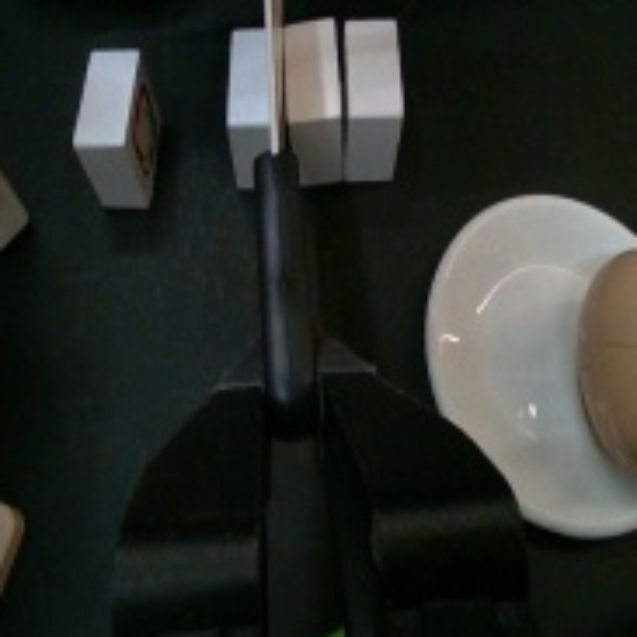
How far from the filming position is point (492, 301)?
0.228 meters

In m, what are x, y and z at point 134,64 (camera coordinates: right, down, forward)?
(-0.078, -0.081, 0.220)

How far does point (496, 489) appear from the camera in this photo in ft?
0.258

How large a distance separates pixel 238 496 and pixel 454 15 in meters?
0.250

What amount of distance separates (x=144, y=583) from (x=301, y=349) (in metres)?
0.059

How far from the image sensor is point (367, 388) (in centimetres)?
11.0

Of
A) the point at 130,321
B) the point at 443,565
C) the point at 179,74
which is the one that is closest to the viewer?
the point at 443,565

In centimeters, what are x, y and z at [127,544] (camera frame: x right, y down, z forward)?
(-2.6, 2.3, 7.2)

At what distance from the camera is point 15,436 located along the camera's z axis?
0.214 m

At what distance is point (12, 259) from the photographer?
23.6 centimetres

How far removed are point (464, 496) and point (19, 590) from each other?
18.9 cm

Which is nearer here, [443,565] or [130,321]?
[443,565]

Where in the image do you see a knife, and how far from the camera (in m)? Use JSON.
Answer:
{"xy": [280, 241], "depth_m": 0.130}

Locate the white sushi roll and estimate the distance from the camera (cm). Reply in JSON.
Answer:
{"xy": [315, 102], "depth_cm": 21.2}

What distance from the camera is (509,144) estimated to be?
9.94 inches

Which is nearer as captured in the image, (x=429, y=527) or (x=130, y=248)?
(x=429, y=527)

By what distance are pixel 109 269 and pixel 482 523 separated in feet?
0.657

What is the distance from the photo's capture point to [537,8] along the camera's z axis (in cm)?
27.5

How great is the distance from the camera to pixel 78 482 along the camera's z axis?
20.9 centimetres
